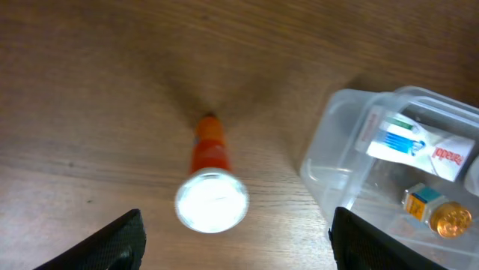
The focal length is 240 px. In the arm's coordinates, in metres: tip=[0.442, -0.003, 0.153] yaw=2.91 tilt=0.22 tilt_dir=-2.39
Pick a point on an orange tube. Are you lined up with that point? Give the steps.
Orange tube: at (210, 157)
Going straight down, the gripper lands at: (231, 190)
Error right in the picture ≈ -0.010 m
Error up in the picture ≈ 0.007 m
Picture right, in the arm's axes = (cos(yaw), sin(yaw)) = (cos(2.91), sin(2.91)) = (-0.973, 0.230)
Picture up, in the arm's axes = (-sin(yaw), cos(yaw)) = (-0.230, -0.973)
Move = error right × picture right + error up × picture up = -0.010 × (-0.973, 0.230) + 0.007 × (-0.230, -0.973) = (0.008, -0.009) m
Target = tip + move = (0.442, -0.003) + (0.008, -0.009) = (0.450, -0.012) m
Distance to move = √(0.008² + (-0.009)²) = 0.012 m
Lined up (within 0.02 m)? 0.012 < 0.02, so yes
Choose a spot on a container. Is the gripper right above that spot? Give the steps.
Container: at (353, 181)
Going straight down, the gripper lands at: (231, 190)
Error right in the picture ≈ 0.093 m
Error up in the picture ≈ -0.021 m (as if seen from straight overhead; perspective puts the point's pixel above the landing spot)
Picture right, in the arm's axes = (cos(yaw), sin(yaw)) = (cos(2.91), sin(2.91)) = (-0.973, 0.230)
Picture up, in the arm's axes = (-sin(yaw), cos(yaw)) = (-0.230, -0.973)
Move = error right × picture right + error up × picture up = 0.093 × (-0.973, 0.230) + (-0.021) × (-0.230, -0.973) = (-0.086, 0.042) m
Target = tip + move = (0.442, -0.003) + (-0.086, 0.042) = (0.356, 0.039) m
Distance to move = √((-0.086)² + 0.042²) = 0.096 m
Lined up (within 0.02 m)? 0.096 ≥ 0.02, so no
